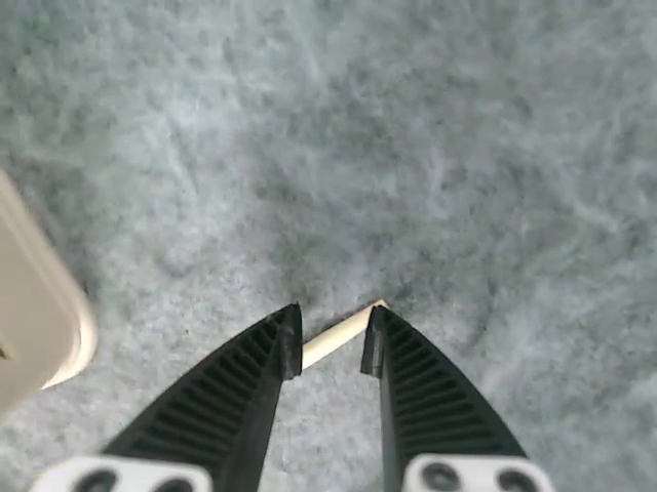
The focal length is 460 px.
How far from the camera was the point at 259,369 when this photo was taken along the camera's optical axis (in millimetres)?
103

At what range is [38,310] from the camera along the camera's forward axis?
0.125m

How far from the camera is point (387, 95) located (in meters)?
0.114

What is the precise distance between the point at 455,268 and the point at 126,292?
93 millimetres

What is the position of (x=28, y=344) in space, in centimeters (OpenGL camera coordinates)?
(-7.8, -2.5, -11.7)

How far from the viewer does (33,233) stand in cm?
12.9

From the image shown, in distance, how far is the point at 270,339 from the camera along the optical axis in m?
0.112

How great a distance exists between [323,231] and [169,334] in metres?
0.056

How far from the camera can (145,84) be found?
0.118 meters

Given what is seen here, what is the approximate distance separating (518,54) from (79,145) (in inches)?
4.48

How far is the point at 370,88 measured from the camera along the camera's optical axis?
0.114 meters

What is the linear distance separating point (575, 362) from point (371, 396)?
58 mm

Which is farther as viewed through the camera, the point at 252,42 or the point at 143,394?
the point at 143,394

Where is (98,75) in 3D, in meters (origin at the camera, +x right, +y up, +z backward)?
(-0.061, 0.044, -0.118)

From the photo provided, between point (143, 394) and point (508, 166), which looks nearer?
point (508, 166)

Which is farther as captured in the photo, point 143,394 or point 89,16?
point 143,394

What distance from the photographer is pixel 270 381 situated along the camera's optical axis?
0.349 feet

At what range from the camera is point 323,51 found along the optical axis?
113mm

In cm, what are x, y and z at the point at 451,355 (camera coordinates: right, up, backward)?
(3.2, -3.1, -13.1)

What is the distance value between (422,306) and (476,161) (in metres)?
0.041

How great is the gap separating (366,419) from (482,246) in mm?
62
